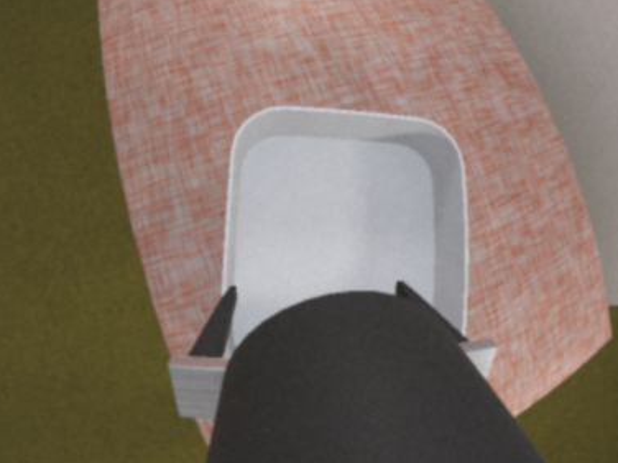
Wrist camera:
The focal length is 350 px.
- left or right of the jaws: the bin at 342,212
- The bin at 342,212? right.
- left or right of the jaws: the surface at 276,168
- The surface at 276,168? left.
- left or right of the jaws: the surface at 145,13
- The surface at 145,13? left.
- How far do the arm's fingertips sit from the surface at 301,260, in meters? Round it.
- Something like 0.18 meters.
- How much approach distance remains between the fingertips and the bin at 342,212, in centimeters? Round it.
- The bin at 342,212: 19 centimeters.
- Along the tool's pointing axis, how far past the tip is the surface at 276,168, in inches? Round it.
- About 8 inches along the axis.
